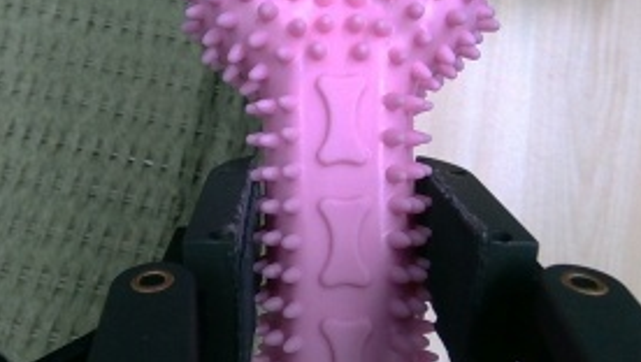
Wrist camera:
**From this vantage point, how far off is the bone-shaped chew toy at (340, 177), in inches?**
Approx. 3 in.

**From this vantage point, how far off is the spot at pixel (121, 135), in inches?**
Approx. 11 in.

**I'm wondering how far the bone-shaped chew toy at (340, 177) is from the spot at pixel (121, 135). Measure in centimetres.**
Approx. 24 cm.

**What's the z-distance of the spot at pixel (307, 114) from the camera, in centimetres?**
Approx. 7 cm.

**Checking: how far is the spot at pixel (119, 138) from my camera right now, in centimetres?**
Approx. 28 cm.

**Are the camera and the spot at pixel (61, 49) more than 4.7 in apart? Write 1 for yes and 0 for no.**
1

